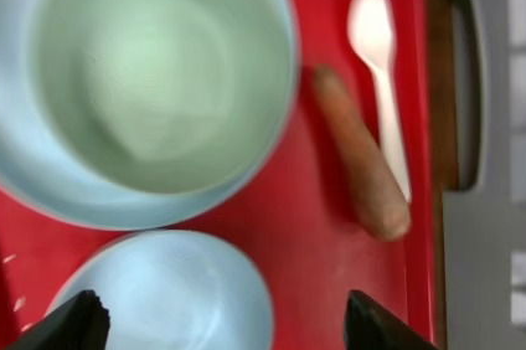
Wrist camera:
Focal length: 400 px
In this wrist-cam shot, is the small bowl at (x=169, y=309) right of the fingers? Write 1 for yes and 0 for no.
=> 0
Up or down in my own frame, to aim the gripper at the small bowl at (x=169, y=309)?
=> down
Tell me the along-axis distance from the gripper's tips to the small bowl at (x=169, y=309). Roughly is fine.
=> 11cm
